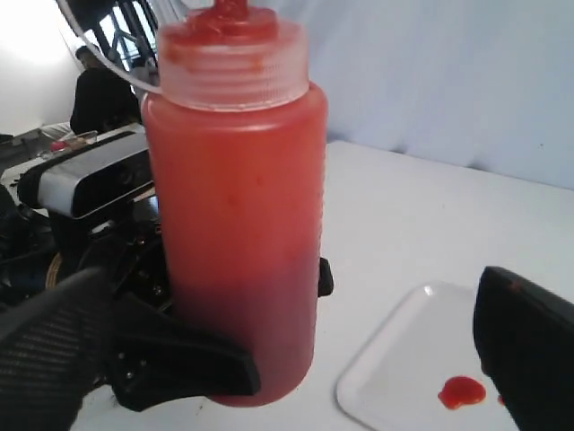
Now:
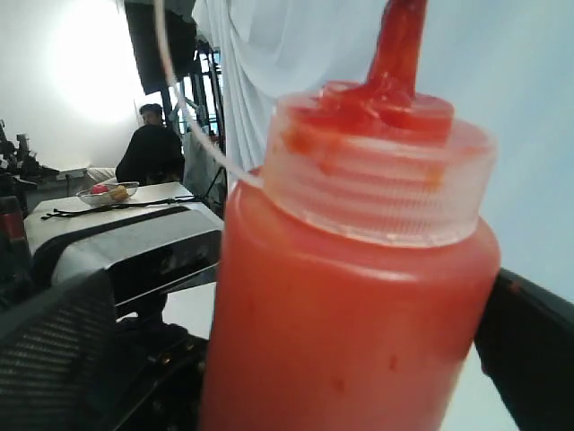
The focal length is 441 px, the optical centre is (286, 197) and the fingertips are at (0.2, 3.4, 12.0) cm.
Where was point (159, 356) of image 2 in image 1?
[134, 241]
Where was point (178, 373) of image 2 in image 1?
[153, 249]
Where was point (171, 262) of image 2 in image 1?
[129, 174]
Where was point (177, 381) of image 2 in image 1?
[153, 256]
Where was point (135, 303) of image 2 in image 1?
[109, 209]
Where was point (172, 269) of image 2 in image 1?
[131, 180]
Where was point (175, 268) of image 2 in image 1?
[133, 179]
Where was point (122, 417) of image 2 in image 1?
[119, 280]
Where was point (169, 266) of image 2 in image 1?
[128, 177]
